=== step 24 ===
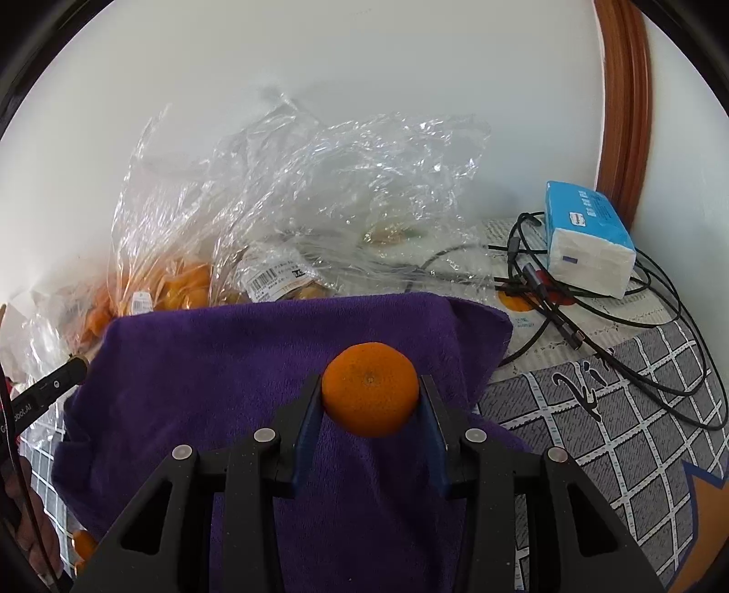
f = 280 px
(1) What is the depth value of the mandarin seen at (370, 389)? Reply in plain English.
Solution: 3.8 inches from the camera.
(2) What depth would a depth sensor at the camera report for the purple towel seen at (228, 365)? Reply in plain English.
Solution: 7.8 inches from the camera.
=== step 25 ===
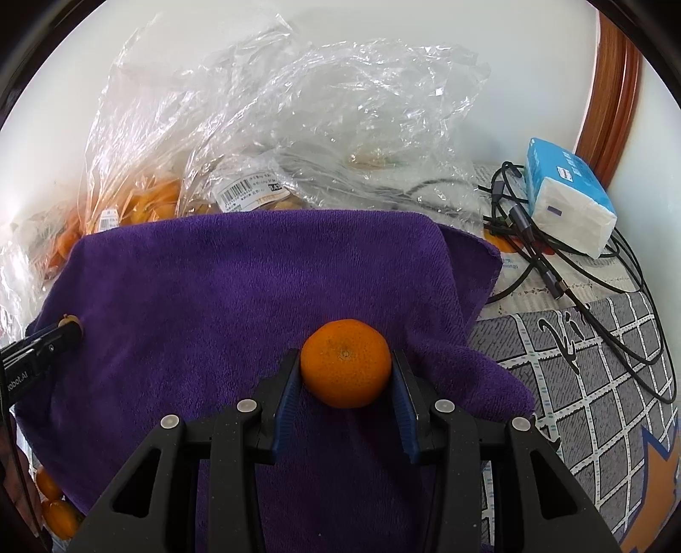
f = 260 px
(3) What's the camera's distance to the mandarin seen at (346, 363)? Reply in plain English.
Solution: Estimated at 3.8 inches.
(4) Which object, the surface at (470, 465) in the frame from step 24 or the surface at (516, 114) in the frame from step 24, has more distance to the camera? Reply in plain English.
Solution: The surface at (516, 114) in the frame from step 24 is deeper.
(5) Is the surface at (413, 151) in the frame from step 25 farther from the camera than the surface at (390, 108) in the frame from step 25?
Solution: Yes
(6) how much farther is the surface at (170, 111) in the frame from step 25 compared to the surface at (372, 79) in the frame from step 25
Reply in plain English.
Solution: It's 1.0 inches farther away.
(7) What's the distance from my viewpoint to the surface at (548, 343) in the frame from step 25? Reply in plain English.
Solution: Approximately 5.0 inches.
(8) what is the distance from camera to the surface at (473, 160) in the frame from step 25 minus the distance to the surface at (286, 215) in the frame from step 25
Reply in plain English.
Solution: 4.8 inches behind.
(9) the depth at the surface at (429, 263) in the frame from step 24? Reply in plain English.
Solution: It's 9.4 inches away.
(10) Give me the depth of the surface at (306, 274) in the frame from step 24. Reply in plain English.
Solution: 8.4 inches or so.
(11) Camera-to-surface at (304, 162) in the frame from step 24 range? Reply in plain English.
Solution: Approximately 8.3 inches.
